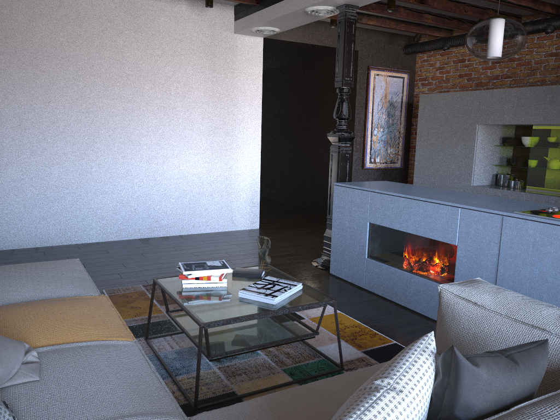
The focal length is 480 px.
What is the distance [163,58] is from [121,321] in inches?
154

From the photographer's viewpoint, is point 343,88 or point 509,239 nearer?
point 509,239

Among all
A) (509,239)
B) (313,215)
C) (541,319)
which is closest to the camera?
(541,319)

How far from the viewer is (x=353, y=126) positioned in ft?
22.9

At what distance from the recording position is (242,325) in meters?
2.71

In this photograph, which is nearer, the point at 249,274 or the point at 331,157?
the point at 249,274

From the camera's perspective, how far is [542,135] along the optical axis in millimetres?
5325

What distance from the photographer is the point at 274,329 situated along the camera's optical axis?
8.74 feet

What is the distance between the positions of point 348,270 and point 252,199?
2.43 meters

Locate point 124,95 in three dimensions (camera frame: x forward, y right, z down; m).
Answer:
(5.30, -1.70, -1.29)

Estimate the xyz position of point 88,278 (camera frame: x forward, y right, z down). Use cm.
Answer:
(298, -118, 40)

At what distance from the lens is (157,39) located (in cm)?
538

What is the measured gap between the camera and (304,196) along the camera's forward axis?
8.20 metres

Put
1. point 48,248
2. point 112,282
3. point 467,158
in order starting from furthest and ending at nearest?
point 467,158
point 48,248
point 112,282

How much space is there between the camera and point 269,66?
28.7 ft

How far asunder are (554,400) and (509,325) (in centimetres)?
60

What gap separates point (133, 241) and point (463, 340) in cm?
429

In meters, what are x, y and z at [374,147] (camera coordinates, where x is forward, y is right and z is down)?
(7.11, 1.38, -0.96)

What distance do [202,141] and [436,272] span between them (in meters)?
3.44

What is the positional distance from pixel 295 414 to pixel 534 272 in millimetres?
1833

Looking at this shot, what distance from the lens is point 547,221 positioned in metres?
2.62

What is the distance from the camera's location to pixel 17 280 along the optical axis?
8.96 ft

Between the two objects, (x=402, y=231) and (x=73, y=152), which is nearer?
(x=402, y=231)
